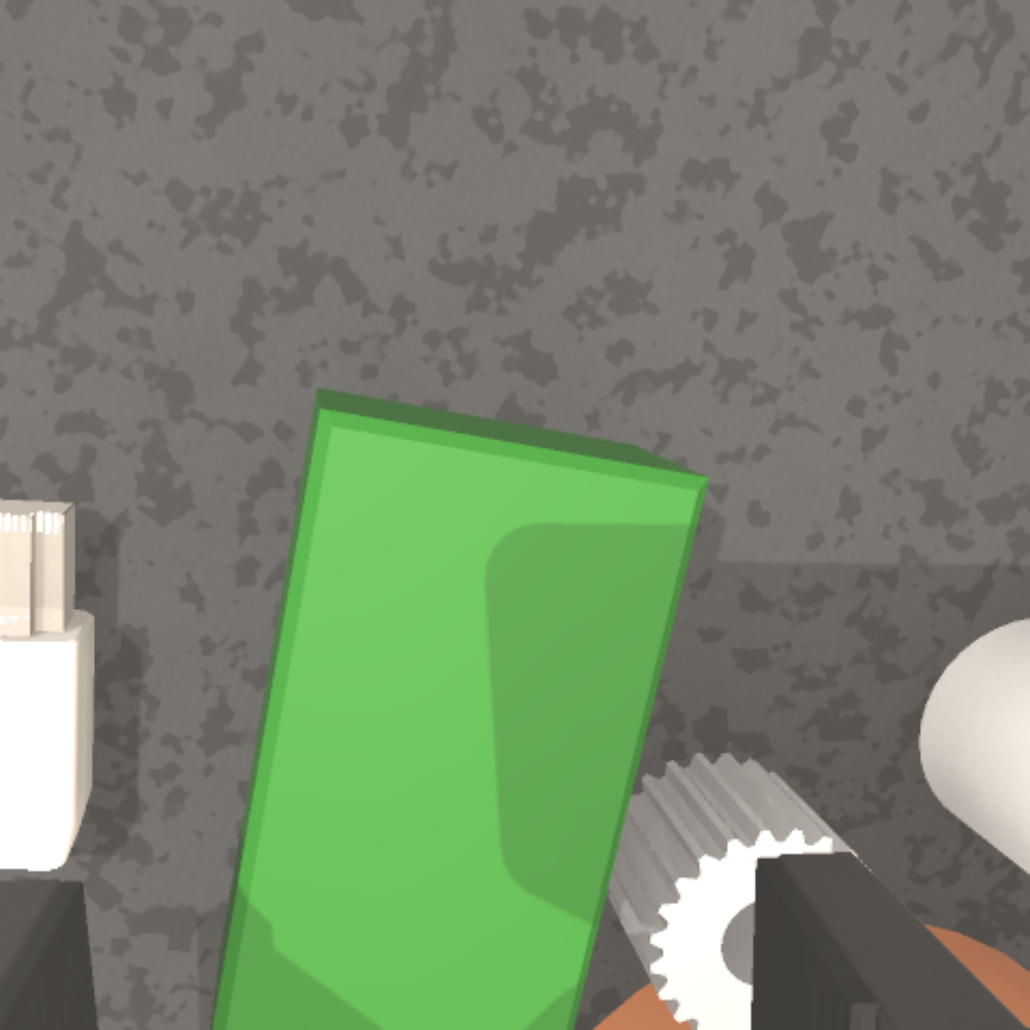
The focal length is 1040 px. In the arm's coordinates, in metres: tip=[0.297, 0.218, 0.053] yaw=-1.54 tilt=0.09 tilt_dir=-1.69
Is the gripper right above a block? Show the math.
Block: pixel (449, 722)
Where the gripper would land: (400, 845)
Gap right in the image ≈ 0.006 m
Gap up in the image ≈ 0.015 m
Image right, in the arm's axes = (cos(yaw), sin(yaw)) = (cos(-1.54), sin(-1.54)) = (0.031, -1.000)
Image up, in the arm's axes = (-sin(yaw), cos(yaw)) = (1.000, 0.031)
Move = gap right * image right + gap up * image up = 0.006 * (0.031, -1.000) + 0.015 * (1.000, 0.031) = (0.015, -0.006) m
New position = tip + move = (0.297, 0.218) + (0.015, -0.006) = (0.312, 0.212) m
Distance to move = sqrt(0.015^2 + (-0.006)^2) = 0.016 m
Lined up (within 0.02 m)? 0.016 < 0.02, so yes
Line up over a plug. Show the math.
Plug: pixel (18, 692)
Where the gripper would land: (400, 845)
Gap right in the image ≈ -0.044 m
Gap up in the image ≈ 0.016 m
Image right, in the arm's axes = (cos(yaw), sin(yaw)) = (cos(-1.54), sin(-1.54)) = (0.031, -1.000)
Image up, in the arm's axes = (-sin(yaw), cos(yaw)) = (1.000, 0.031)
Move = gap right * image right + gap up * image up = -0.044 * (0.031, -1.000) + 0.016 * (1.000, 0.031) = (0.015, 0.044) m
New position = tip + move = (0.297, 0.218) + (0.015, 0.044) = (0.312, 0.262) m
Distance to move = sqrt(0.015^2 + 0.044^2) = 0.046 m
Already lined up (within 0.02 m)? 0.046 >= 0.02, so no
